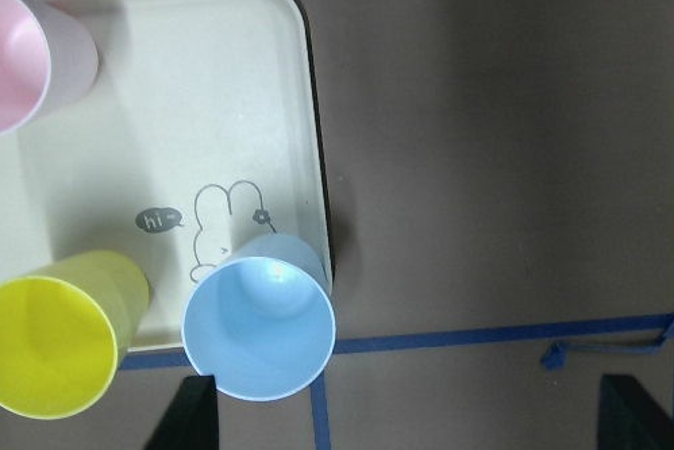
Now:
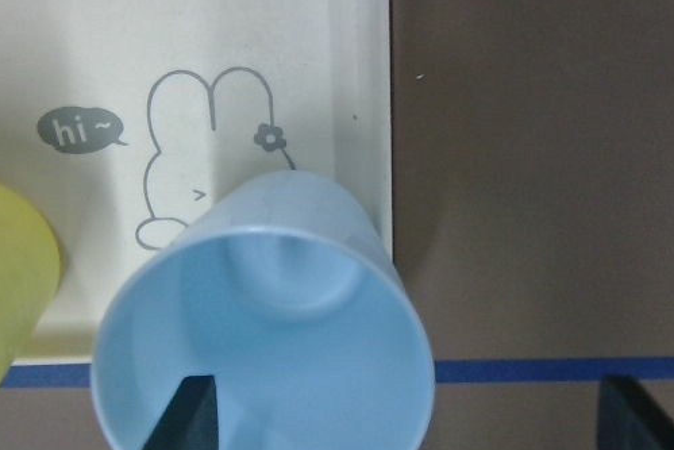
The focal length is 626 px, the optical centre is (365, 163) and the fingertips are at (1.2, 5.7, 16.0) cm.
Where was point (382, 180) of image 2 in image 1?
[323, 234]
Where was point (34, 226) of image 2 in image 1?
[136, 273]
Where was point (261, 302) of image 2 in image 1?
[261, 307]
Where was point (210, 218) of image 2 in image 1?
[229, 262]
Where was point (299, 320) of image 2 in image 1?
[283, 317]
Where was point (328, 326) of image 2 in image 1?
[299, 318]
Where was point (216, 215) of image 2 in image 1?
[232, 260]
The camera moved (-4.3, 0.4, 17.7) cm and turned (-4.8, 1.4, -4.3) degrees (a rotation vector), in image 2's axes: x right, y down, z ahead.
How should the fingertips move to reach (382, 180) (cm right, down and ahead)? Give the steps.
Same point in image 1: (323, 234)
Lens distortion: small
Without the rotation = (323, 234) rotated by (4.8, -1.4, 4.3) degrees = (305, 177)
Disparity in x = 305 - 382 = -77 px
Pixels from centre = 305 - 365 = -60 px
Depth = (focal length · move right - pixels from centre · move ahead) / disparity = (626 · (-4.3) - (-60) · 17.7) / (-77) = (-2691.8 - (-1062)) / (-77) = -1629.8 / (-77) = 21.2 cm
Right of the camera = (x - centre x) · depth / focal length = (382 - 365) · 21.2 / 626 = 0.6 cm
Down from the camera = (y - centre y) · depth / focal length = (180 - 163) · 21.2 / 626 = 0.6 cm
From the fingertips = (right, down, depth) - fingertips = (0.6, 0.6, 21.2) - (1.2, 5.7, 16.0) = (-0.6, -5.1, 5.2) cm
Between the fingers? no
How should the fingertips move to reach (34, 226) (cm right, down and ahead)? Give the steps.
Same point in image 1: (136, 273)
Lens distortion: small
Without the rotation = (136, 273) rotated by (4.8, -1.4, 4.3) degrees = (115, 202)
Disparity in x = 115 - 34 = 81 px
Pixels from centre = 115 - 365 = -250 px
Depth = (focal length · move right - pixels from centre · move ahead) / disparity = (626 · (-4.3) - (-250) · 17.7) / 81 = (-2691.8 - (-4425)) / 81 = 1733.2 / 81 = 21.4 cm
Right of the camera = (x - centre x) · depth / focal length = (34 - 365) · 21.4 / 626 = -11.3 cm
Down from the camera = (y - centre y) · depth / focal length = (226 - 163) · 21.4 / 626 = 2.2 cm
From the fingertips = (right, down, depth) - fingertips = (-11.3, 2.2, 21.4) - (1.2, 5.7, 16.0) = (-12.5, -3.5, 5.4) cm
Between the fingers? no
